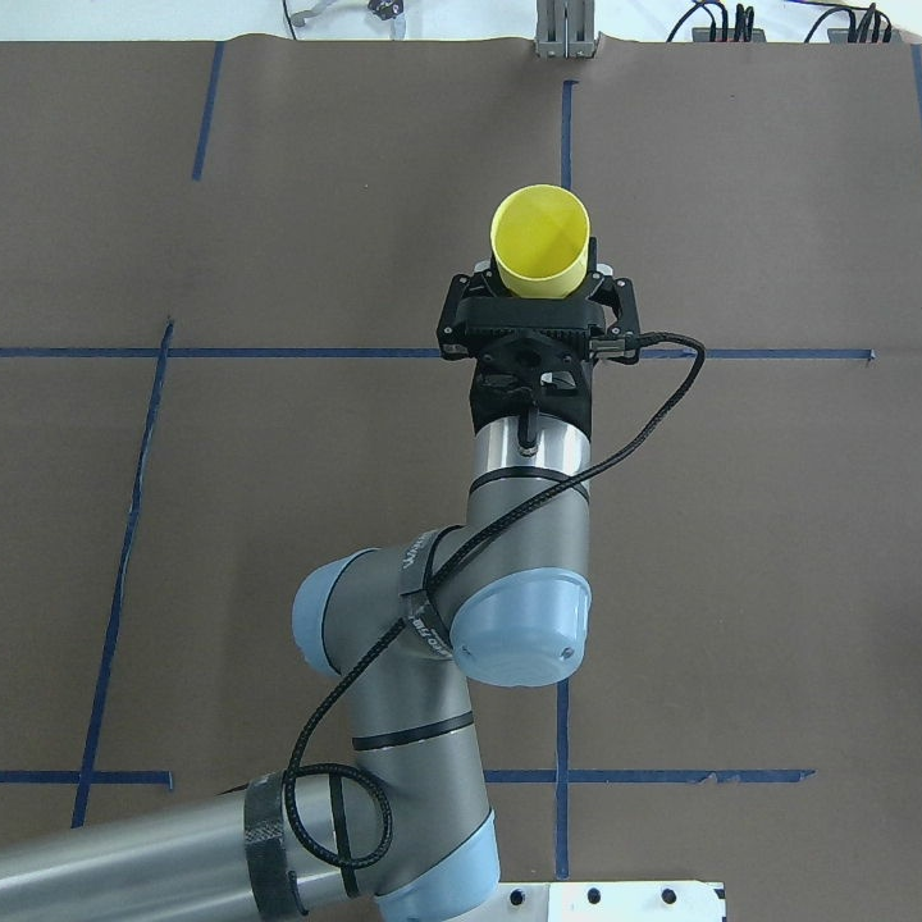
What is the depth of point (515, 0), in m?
1.203
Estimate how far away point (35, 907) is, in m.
0.472
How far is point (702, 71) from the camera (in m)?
1.025
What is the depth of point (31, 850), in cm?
49.2
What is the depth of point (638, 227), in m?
0.950
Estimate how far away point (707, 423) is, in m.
0.871
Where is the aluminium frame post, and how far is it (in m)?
(565, 28), 0.992 m
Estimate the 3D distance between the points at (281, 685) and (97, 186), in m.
0.587
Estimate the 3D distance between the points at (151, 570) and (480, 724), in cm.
33.5
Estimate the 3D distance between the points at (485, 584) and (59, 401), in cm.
60.8
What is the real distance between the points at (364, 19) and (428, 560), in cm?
94.0
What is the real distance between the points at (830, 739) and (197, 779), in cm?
53.7
